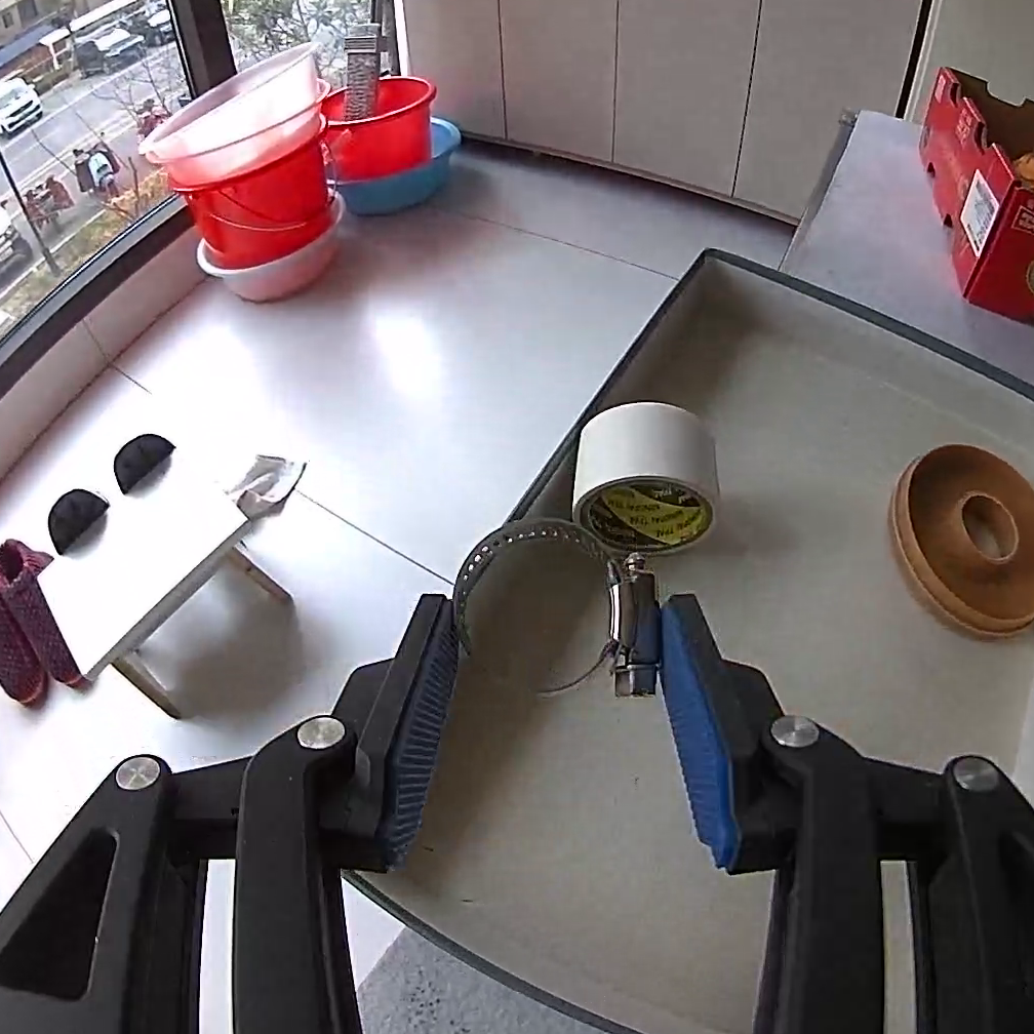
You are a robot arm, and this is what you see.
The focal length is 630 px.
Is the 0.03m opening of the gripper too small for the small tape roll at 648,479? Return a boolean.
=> true
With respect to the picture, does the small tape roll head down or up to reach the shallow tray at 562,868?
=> down
